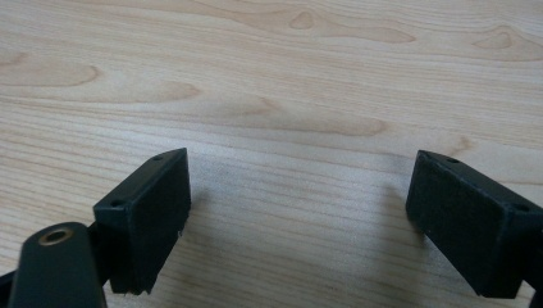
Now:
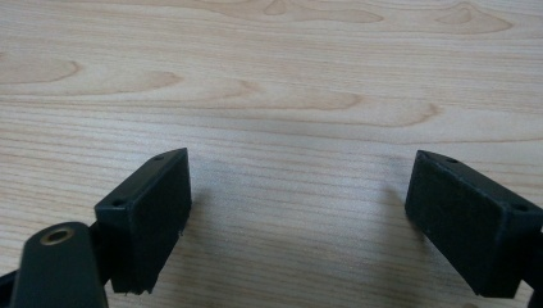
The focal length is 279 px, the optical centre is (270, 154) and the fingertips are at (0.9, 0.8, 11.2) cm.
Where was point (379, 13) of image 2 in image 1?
[411, 33]
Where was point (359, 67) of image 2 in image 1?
[387, 91]
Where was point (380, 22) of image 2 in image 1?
[412, 43]
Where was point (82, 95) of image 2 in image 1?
[100, 103]
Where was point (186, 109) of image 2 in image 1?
[203, 125]
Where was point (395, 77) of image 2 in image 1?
[425, 104]
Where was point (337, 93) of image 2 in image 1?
[362, 117]
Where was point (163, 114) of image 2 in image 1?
[180, 128]
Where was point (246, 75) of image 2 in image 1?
[268, 92]
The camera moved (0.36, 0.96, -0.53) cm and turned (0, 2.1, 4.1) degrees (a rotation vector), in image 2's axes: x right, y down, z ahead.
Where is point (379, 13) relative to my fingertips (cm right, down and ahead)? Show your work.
In image 1: (411, 33)
Lens distortion: small
With the camera's turn undone = (411, 33) rotated by (0, -2.1, -4.1) degrees = (390, 26)
Parallax in y = 26 − 13 = 13 px
Pixels from centre = 26 − 154 = -128 px
Depth = (focal length × move down − pixels from centre × move ahead) ÷ parallax = (279 × 0.96 − (-128) × (-0.53)) ÷ 13 = (267.84 − 67.84) ÷ 13 = 200 ÷ 13 = 15.4 cm
Right of the camera = (x − centre x) × depth ÷ focal length = (379 − 270) × 15.4 ÷ 279 = 6.0 cm
Down from the camera = (y − centre y) × depth ÷ focal length = (13 − 154) × 15.4 ÷ 279 = -7.8 cm
Offset = (right, down, depth) − fingertips = (6.0, -7.8, 15.4) − (0.9, 0.8, 11.2) = (5.1, -8.6, 4.2) cm
Between the fingers? no
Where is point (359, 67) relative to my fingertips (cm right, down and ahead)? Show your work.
In image 1: (387, 91)
Lens distortion: small
With the camera's turn undone = (387, 91) rotated by (0, -2.1, -4.1) degrees = (370, 84)
Parallax in y = 84 − 67 = 17 px
Pixels from centre = 84 − 154 = -70 px
Depth = (focal length × move down − pixels from centre × move ahead) ÷ parallax = (279 × 0.96 − (-70) × (-0.53)) ÷ 17 = (267.84 − 37.1) ÷ 17 = 230.74 ÷ 17 = 13.6 cm
Right of the camera = (x − centre x) × depth ÷ focal length = (359 − 270) × 13.6 ÷ 279 = 4.3 cm
Down from the camera = (y − centre y) × depth ÷ focal length = (67 − 154) × 13.6 ÷ 279 = -4.2 cm
Offset = (right, down, depth) − fingertips = (4.3, -4.2, 13.6) − (0.9, 0.8, 11.2) = (3.4, -5.0, 2.4) cm
Between the fingers? no
